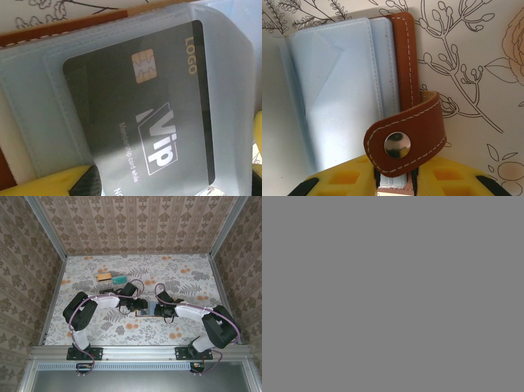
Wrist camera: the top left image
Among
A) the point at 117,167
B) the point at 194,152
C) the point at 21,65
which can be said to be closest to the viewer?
the point at 21,65

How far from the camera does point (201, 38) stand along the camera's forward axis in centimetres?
10.4

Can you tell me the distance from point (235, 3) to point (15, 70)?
0.317 feet

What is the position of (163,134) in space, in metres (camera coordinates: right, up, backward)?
(0.013, -0.015, -0.107)

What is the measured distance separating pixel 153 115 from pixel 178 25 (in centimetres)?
3.6

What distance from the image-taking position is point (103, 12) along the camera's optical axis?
9.0 centimetres

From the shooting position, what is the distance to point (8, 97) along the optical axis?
0.079 meters

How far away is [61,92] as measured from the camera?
0.084 metres

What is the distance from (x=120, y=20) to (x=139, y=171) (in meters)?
0.059

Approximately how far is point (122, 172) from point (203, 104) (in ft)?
0.152

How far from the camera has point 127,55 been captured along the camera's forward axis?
3.50 inches

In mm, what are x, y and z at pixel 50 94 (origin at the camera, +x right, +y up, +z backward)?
(-24, 1, -83)

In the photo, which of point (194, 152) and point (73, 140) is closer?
point (73, 140)

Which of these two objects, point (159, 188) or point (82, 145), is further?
point (159, 188)

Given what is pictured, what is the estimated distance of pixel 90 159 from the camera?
0.306ft

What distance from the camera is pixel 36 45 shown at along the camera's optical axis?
78mm

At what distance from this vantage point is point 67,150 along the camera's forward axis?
90 millimetres

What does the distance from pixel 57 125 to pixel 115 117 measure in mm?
19

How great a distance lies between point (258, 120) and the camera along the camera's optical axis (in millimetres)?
146

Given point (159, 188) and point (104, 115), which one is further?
point (159, 188)

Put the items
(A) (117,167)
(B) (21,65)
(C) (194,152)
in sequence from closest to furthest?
1. (B) (21,65)
2. (A) (117,167)
3. (C) (194,152)

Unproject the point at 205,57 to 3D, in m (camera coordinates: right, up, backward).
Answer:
(0.032, 0.018, -0.108)

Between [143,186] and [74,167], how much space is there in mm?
32
